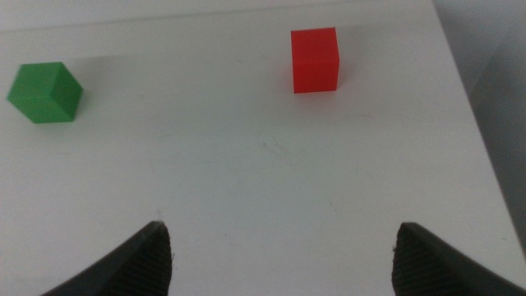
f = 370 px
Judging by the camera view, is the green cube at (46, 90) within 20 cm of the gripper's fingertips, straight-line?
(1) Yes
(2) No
2
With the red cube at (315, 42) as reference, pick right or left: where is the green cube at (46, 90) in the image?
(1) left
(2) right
1
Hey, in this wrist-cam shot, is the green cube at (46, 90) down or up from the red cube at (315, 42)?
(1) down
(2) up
1
